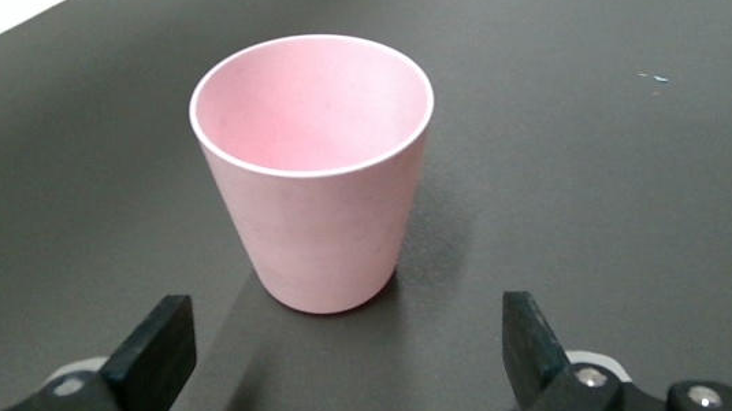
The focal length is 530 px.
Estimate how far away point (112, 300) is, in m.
0.200
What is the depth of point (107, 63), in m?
0.338
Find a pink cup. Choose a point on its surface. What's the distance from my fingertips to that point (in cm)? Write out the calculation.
Where the fingertips would meet: at (351, 329), depth ~ 16.4 cm
Pink cup: at (308, 123), depth ~ 20.8 cm
Forward = object depth - fingertip depth = 20.8 - 16.4 = 4.4 cm
Right of the fingertips ~ -2.0 cm
Down from the fingertips ~ -6.4 cm
Total distance = sqrt(forward**2 + right**2 + down**2) = sqrt(4.4**2 + (-2.0)**2 + (-6.4)**2) = 8.0 cm
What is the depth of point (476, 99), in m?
0.309
